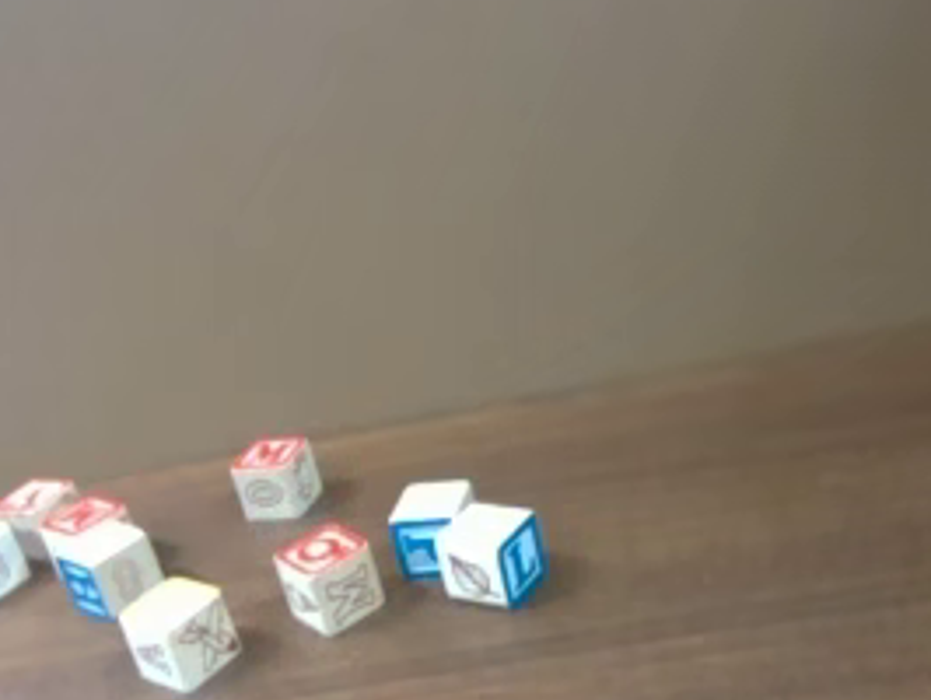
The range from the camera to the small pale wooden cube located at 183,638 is 0.44 metres.
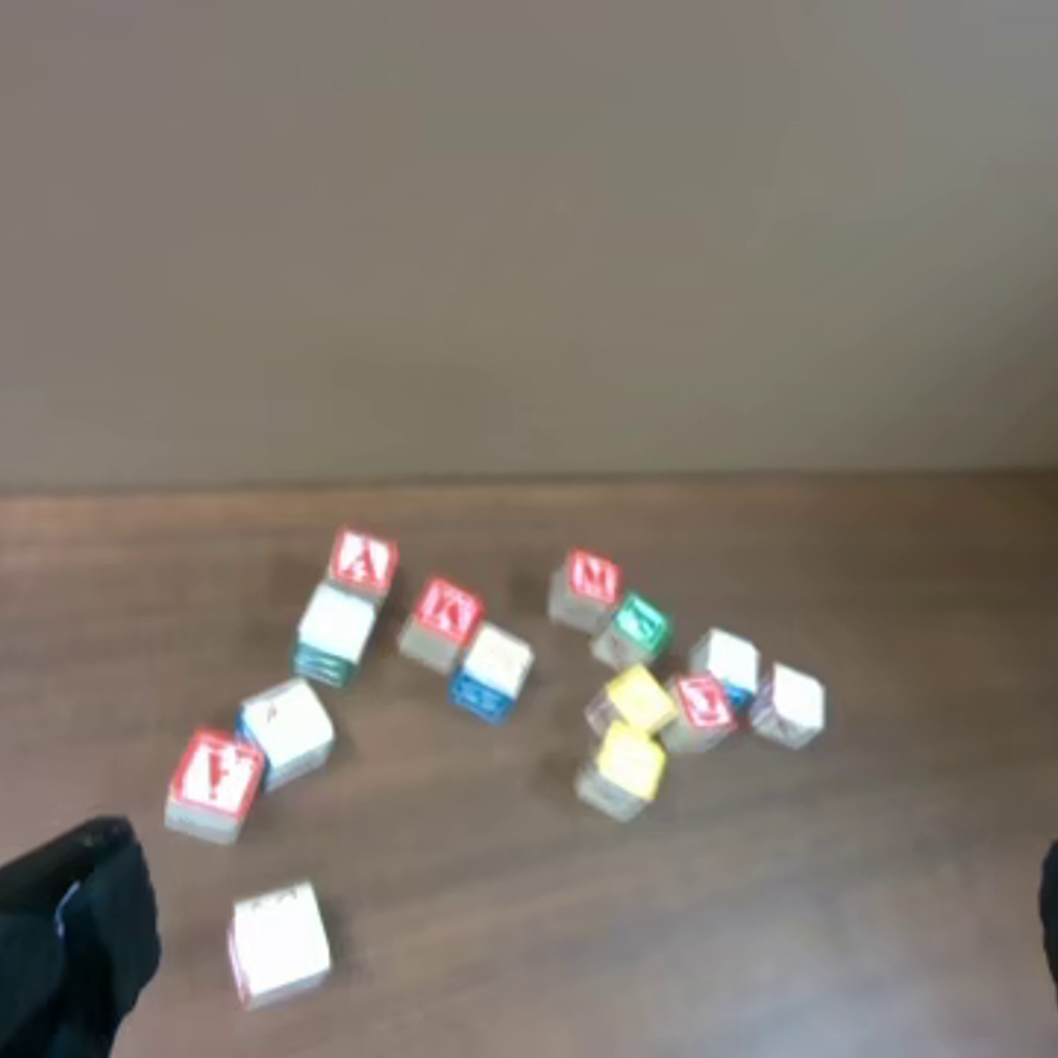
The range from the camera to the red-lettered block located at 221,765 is 0.39 metres.
